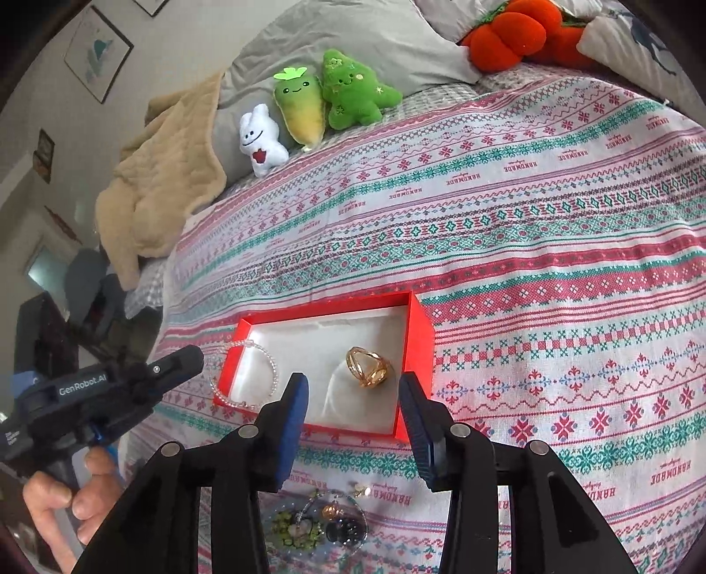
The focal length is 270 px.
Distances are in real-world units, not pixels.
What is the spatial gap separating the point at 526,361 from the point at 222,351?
0.329 metres

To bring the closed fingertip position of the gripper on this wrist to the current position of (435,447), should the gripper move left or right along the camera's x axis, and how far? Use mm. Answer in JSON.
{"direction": "right", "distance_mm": 23}

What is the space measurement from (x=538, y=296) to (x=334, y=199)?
0.286 metres

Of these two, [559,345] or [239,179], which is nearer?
[559,345]

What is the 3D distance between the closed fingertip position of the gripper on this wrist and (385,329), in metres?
0.065

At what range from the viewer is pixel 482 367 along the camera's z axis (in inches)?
6.88

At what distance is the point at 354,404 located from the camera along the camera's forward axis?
0.574 ft

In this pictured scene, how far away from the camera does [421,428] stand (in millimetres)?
84

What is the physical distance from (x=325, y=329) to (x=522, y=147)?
0.297 metres

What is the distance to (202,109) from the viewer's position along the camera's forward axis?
597 mm

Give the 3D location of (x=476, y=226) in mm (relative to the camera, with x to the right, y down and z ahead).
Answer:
(117, -81, 235)

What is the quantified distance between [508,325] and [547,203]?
5.53 inches

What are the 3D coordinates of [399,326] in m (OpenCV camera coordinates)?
(0.030, 0.010, 0.180)

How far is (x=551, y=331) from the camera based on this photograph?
0.152 metres

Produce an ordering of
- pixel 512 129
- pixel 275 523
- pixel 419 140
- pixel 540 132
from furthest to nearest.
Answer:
pixel 419 140 → pixel 512 129 → pixel 540 132 → pixel 275 523

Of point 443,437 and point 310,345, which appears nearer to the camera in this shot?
point 443,437

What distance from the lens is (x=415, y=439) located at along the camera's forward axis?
8.7 centimetres

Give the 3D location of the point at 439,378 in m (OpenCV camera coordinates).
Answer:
(0.062, 0.050, 0.189)

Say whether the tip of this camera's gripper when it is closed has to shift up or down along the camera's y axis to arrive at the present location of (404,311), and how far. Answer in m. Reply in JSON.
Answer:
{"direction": "up", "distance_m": 0.036}

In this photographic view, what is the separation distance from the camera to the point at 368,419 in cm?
16.3

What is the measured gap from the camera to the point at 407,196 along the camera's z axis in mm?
296

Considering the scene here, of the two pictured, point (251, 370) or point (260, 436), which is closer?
point (260, 436)

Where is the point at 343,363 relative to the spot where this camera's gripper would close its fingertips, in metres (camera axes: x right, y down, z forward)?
(-0.010, 0.002, 0.068)

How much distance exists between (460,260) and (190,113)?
1.009 m

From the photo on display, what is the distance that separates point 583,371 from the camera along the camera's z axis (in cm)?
12.8

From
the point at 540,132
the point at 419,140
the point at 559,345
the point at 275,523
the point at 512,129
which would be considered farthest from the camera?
the point at 419,140

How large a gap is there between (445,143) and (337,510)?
404mm
